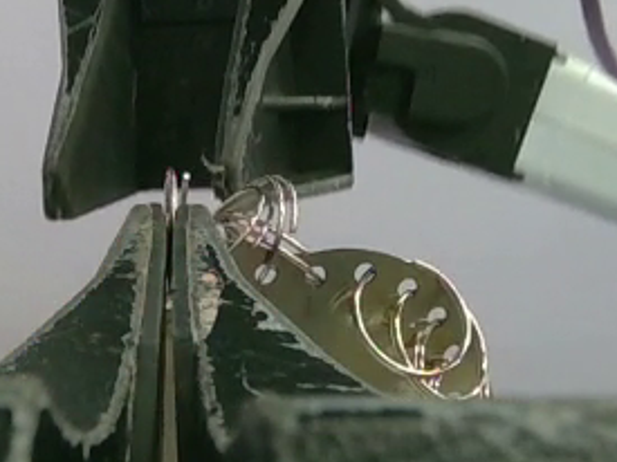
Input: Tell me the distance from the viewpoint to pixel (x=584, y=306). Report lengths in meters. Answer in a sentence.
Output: Relative to the camera, pixel (x=584, y=306) sits at a depth of 0.759 m.
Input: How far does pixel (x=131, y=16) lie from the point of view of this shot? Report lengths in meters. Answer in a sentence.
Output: Relative to the camera, pixel (x=131, y=16) sits at a depth of 0.248 m.
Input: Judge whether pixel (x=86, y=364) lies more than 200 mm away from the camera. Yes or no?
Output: no
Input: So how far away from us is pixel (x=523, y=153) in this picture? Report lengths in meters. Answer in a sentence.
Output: The camera is separated from pixel (x=523, y=153) by 0.358 m.
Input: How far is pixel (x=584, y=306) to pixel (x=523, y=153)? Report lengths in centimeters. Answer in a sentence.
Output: The segment joining pixel (x=584, y=306) and pixel (x=523, y=153) has a length of 43.3 cm.
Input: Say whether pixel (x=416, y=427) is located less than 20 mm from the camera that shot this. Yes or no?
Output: no
